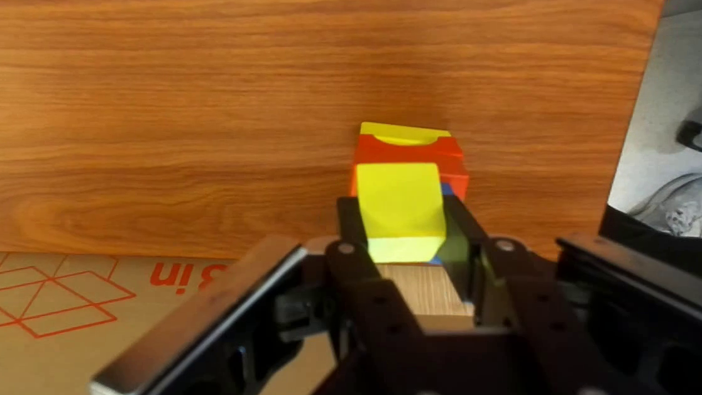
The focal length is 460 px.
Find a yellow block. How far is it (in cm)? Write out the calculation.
Pixel: (400, 195)
Opposite edges: (398, 163), (405, 261)
Apparent span = √((405 − 398)² + (261 − 163)²) = 98 px
Actual span ≈ 3.8 cm
Distance from the camera = focal length × actual span / apparent span = 460 × 3.8 / 98 = 17.8 cm
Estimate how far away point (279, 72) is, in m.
0.32
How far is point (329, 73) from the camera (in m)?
0.32
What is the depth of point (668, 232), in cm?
119.1
